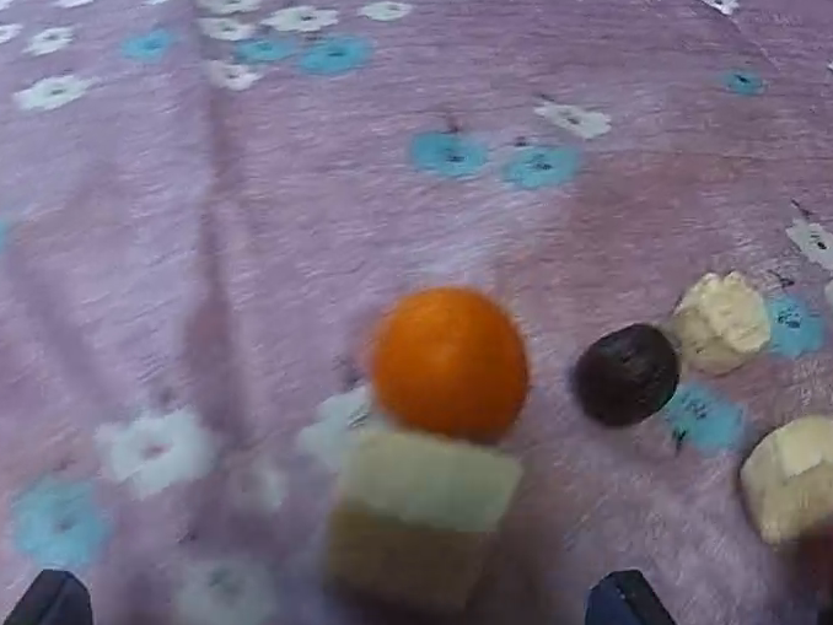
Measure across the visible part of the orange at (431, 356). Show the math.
Real span ≈ 3.4 cm
Edge pixels: (371, 343), (529, 378)
Apparent span = √((529 - 371)² + (378 - 343)²) = 162 px
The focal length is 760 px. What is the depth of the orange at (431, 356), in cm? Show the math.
Distance = focal length · real span / apparent span = 760 · 3.4 / 162 = 16.0 cm
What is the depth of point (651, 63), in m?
0.262
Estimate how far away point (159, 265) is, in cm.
19.2
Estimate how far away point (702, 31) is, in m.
0.283
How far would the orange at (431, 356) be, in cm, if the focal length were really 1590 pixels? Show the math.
Distance = focal length · real span / apparent span = 1590 · 3.4 / 162 = 33.4 cm
